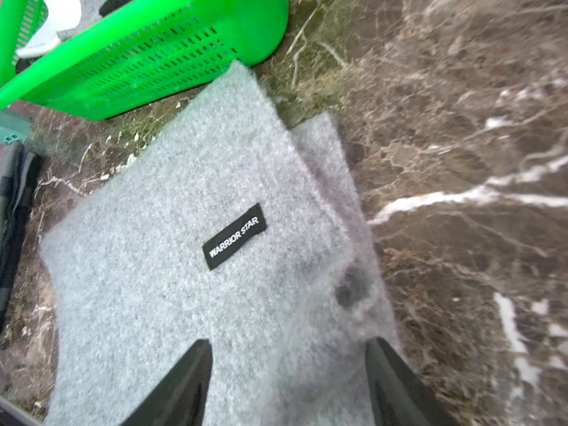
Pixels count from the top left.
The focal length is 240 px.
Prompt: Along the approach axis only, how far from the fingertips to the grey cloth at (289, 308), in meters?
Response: 0.034 m.

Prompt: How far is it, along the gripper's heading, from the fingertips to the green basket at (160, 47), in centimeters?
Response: 16.2 cm.

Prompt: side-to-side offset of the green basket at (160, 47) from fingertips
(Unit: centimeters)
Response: Left by 10.1 cm.

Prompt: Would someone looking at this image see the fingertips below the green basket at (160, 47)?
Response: Yes.

